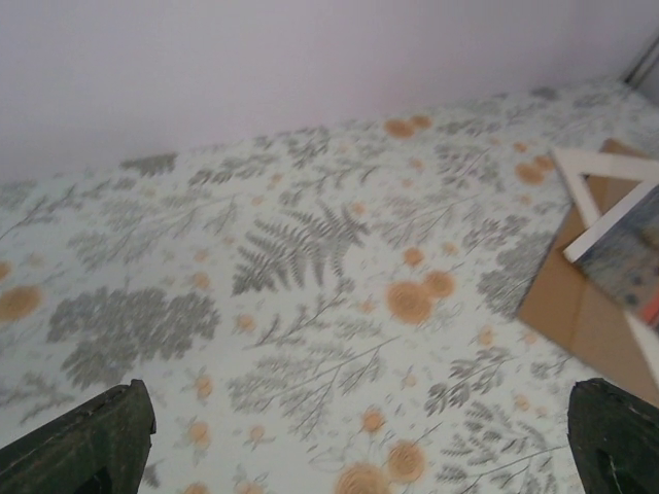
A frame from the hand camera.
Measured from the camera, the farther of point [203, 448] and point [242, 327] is point [242, 327].
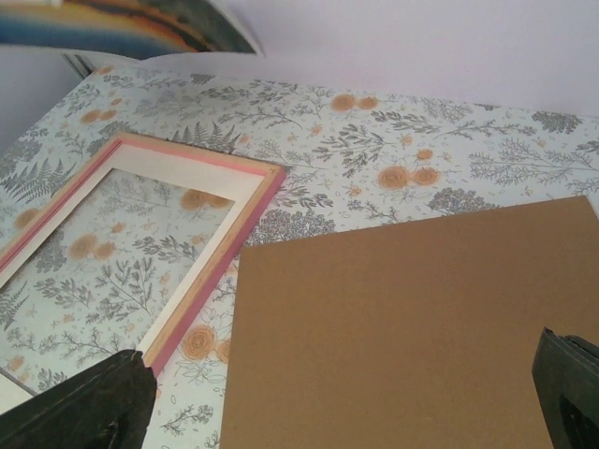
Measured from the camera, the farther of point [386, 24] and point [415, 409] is point [386, 24].
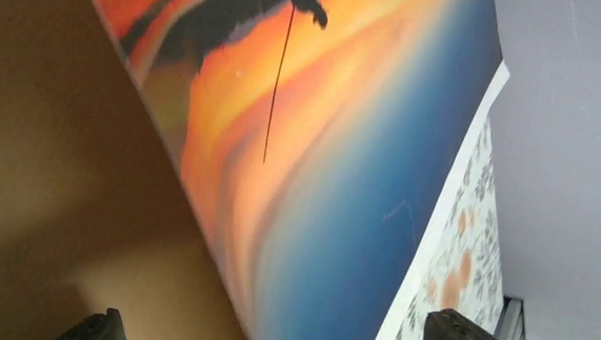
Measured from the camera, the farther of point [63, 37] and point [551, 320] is point [551, 320].
